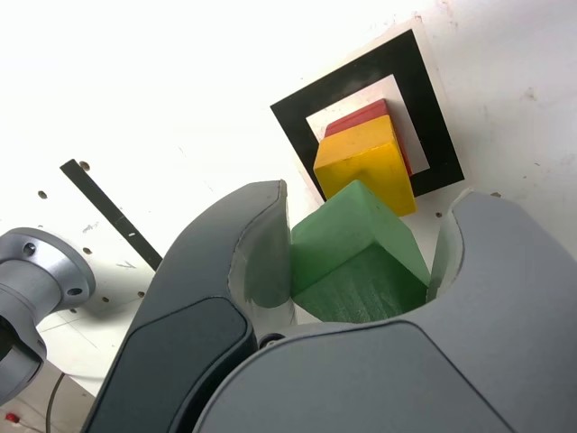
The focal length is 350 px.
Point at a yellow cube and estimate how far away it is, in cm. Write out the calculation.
Location: (363, 152)
Opposite edges: (321, 188), (403, 162)
Apparent size = √((403 - 321)² + (188 - 162)²) = 86 px
Physical size ≈ 4.0 cm
Distance from the camera = focal length × physical size / apparent size = 350 × 4.0 / 86 = 16.3 cm
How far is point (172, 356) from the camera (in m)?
0.064
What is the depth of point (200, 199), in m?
0.292
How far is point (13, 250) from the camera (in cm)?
34.3
